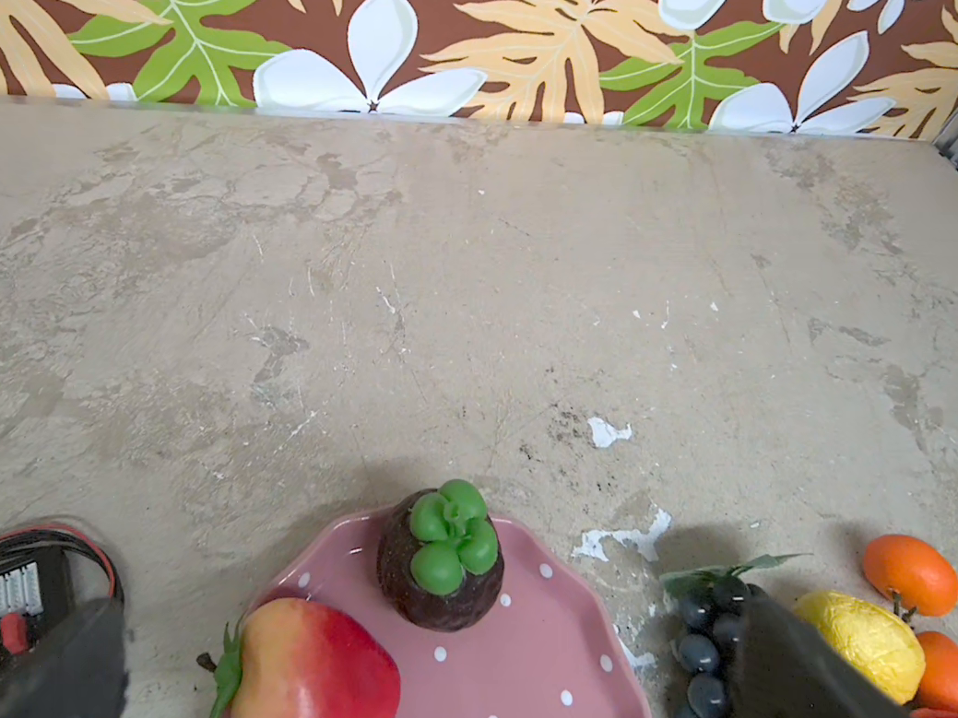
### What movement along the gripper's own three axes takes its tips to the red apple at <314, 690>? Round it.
left by 5 centimetres, down by 15 centimetres, forward by 9 centimetres

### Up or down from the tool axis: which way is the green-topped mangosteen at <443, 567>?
down

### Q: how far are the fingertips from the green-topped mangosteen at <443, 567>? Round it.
approx. 19 centimetres

